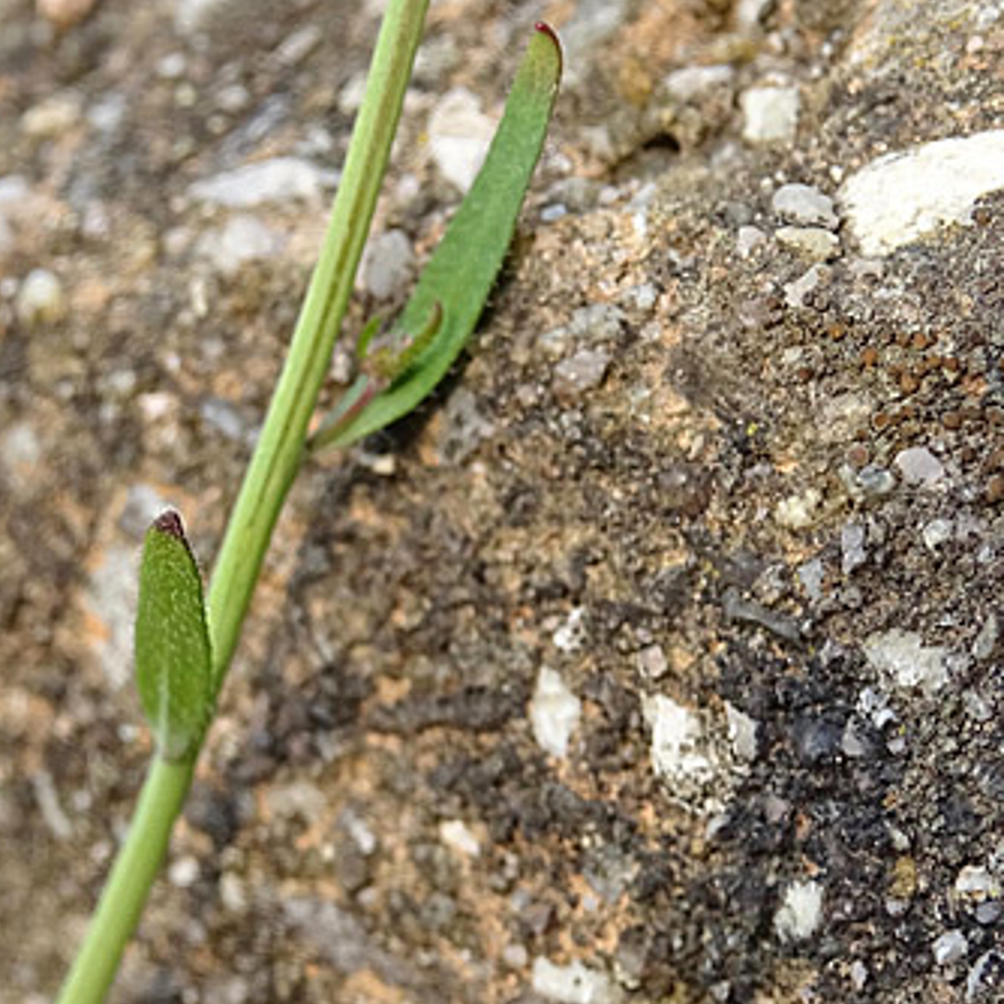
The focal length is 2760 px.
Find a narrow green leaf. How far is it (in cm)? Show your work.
Position in the image: (458, 263)
Opposite edges: (344, 446), (557, 40)
Size in pixels = √((557 − 344)² + (446 − 40)²) = 458 px
Physical size ≈ 1.9 cm
Distance from the camera = focal length × physical size / size in pixels = 2760 × 1.9 / 458 = 11.4 cm
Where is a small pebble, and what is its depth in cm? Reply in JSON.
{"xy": [554, 713], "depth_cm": 11.6}
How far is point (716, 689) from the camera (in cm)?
11.1
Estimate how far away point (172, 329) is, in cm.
12.7
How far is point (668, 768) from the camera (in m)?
0.112
